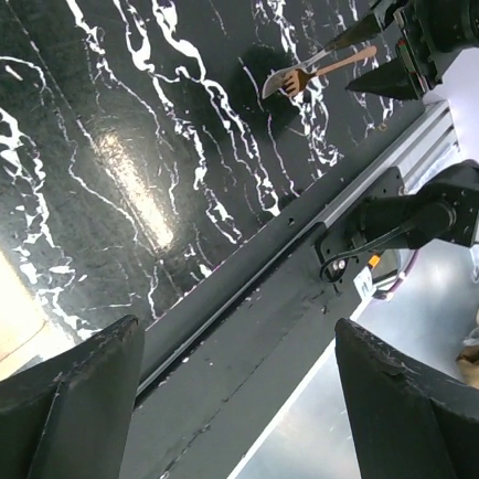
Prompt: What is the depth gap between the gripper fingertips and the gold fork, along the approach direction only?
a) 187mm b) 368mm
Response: b) 368mm

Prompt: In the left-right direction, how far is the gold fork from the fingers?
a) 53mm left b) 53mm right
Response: b) 53mm right

